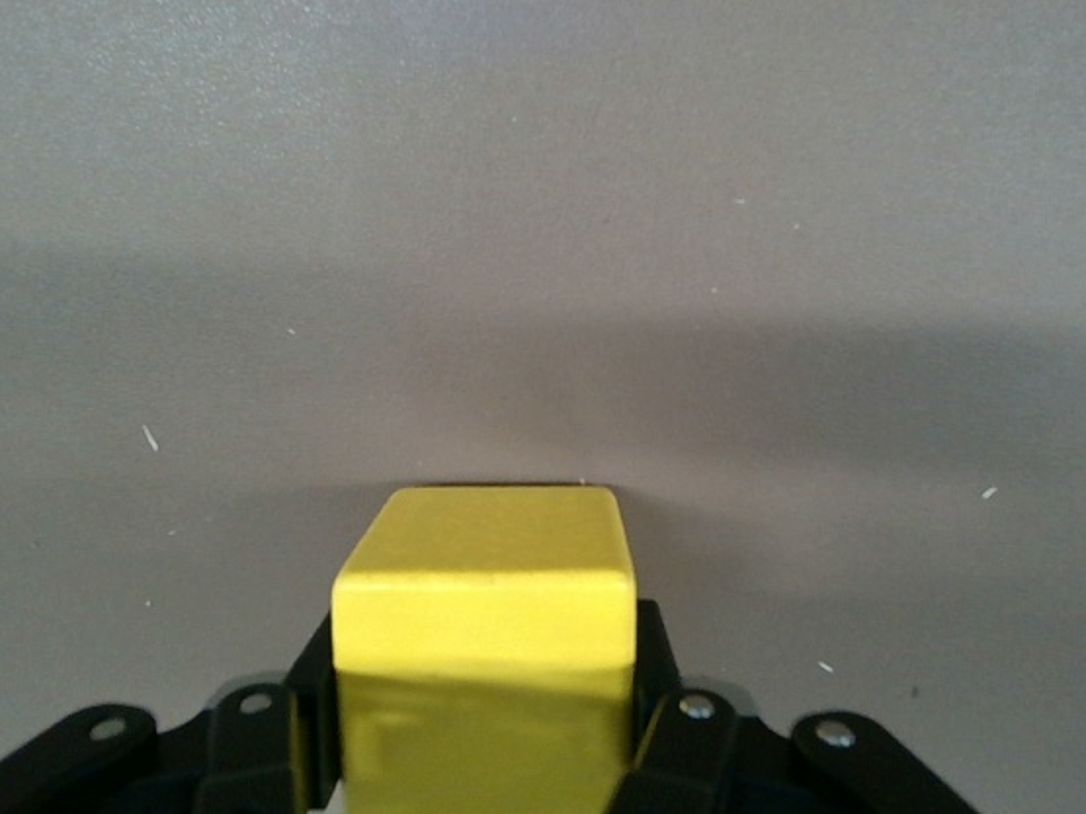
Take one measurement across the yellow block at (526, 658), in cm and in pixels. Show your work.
Real size ≈ 5.0 cm
Endpoints: (334, 658), (633, 658)
Apparent size = 633 - 334 = 299 px
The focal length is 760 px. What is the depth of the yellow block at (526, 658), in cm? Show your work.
Distance from the camera = focal length * real size / apparent size = 760 * 5.0 / 299 = 12.7 cm
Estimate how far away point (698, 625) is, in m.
0.178
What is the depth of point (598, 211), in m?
0.159
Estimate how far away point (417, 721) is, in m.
0.130
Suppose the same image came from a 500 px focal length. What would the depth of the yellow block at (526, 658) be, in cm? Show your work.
Distance from the camera = focal length * real size / apparent size = 500 * 5.0 / 299 = 8.4 cm
